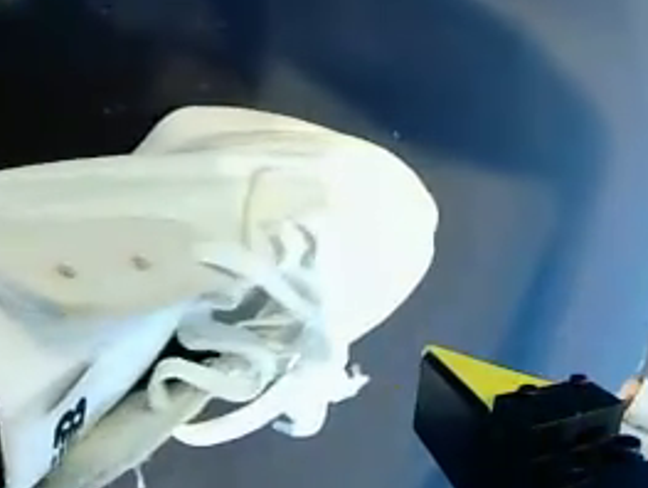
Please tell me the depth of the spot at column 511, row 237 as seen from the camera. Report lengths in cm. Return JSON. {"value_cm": 37}
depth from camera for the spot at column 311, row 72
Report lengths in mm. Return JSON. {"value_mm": 226}
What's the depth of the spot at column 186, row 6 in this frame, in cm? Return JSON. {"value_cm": 18}
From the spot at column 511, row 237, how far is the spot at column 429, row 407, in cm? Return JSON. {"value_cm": 28}
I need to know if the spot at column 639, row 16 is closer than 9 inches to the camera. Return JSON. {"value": false}
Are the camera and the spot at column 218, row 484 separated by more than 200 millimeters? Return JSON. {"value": true}
